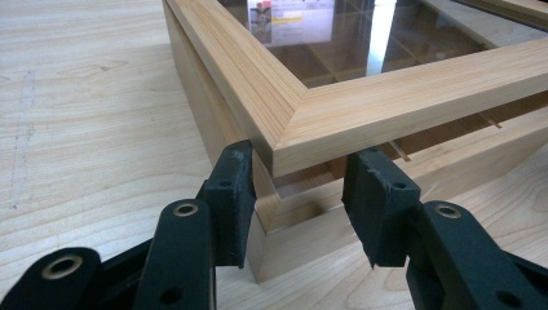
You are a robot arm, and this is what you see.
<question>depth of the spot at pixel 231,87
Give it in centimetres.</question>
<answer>About 9.9cm</answer>
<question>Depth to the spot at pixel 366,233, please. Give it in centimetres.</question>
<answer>About 8.4cm</answer>
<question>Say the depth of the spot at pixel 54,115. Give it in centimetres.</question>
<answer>About 22.9cm</answer>
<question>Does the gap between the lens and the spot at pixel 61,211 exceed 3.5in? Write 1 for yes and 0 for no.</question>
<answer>1</answer>
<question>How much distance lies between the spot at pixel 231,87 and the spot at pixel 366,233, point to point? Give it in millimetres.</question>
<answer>About 65mm</answer>
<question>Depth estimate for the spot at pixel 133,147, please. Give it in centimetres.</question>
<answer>About 21.6cm</answer>
